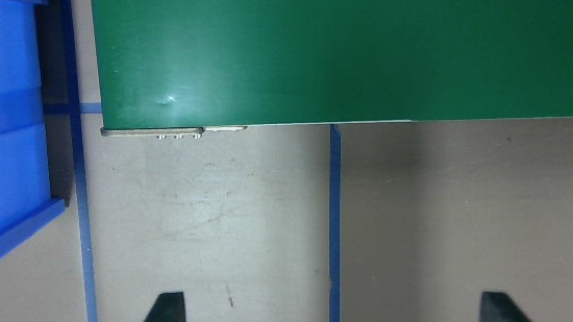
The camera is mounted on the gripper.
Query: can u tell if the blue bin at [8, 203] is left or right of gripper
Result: Left.
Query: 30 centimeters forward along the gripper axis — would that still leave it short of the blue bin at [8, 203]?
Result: No.
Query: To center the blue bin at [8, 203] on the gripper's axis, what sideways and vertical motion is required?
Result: 24.7 centimeters left, 2.8 centimeters down.
